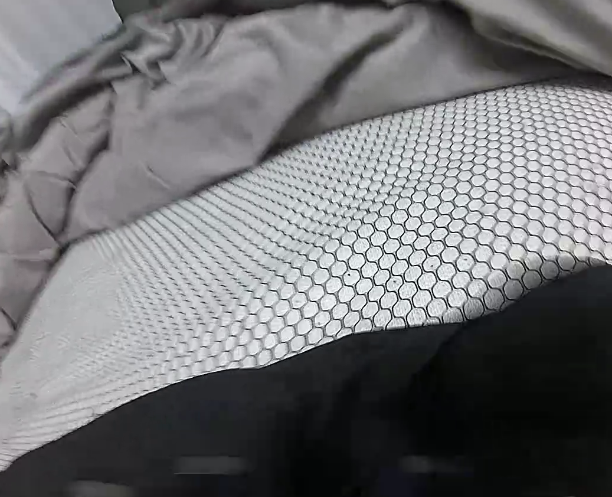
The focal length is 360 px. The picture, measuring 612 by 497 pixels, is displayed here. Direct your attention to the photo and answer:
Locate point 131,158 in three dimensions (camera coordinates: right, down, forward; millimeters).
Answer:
(-177, -97, 336)

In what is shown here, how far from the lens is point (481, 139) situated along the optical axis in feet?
0.688

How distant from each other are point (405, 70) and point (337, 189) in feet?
0.351

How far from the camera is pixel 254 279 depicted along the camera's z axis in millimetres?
223

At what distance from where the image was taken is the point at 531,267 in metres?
0.148

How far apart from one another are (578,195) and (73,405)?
39.2 cm

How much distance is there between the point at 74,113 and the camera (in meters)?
0.372

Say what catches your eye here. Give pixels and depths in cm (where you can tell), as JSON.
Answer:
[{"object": "sheet", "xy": [363, 232], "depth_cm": 20.6}, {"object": "pants", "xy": [363, 491]}]

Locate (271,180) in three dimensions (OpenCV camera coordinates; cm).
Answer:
(-2.7, -5.3, 27.9)

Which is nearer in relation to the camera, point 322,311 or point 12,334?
point 322,311

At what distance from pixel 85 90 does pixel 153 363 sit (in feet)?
1.173

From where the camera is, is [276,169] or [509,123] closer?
[509,123]

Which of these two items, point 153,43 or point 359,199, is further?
point 153,43

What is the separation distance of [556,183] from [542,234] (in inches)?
1.52

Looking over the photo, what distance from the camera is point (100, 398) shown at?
0.755 feet

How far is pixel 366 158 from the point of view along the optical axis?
0.246 m

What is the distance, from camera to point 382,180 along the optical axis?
22.6 cm

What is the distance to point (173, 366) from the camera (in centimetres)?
21.1
